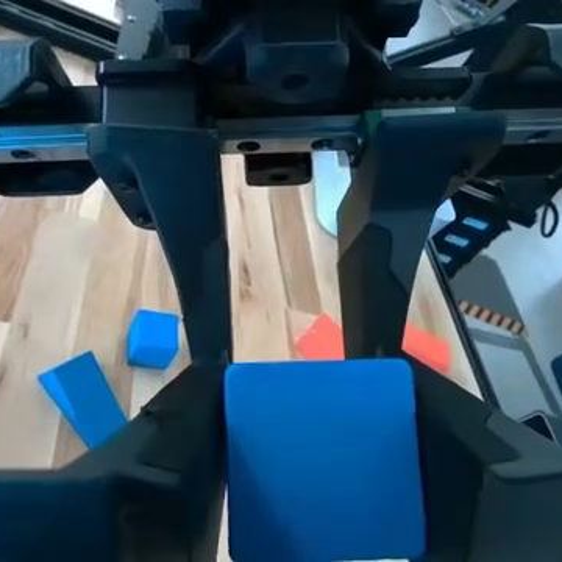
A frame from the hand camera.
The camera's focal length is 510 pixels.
The camera depth at the blue cube at [150, 348] is 0.353 m.
To grasp the blue cube at [150, 348], the gripper must open about 0.037 m.
The distance from the blue cube at [150, 348] to the blue block at [320, 414] is 0.287 m.
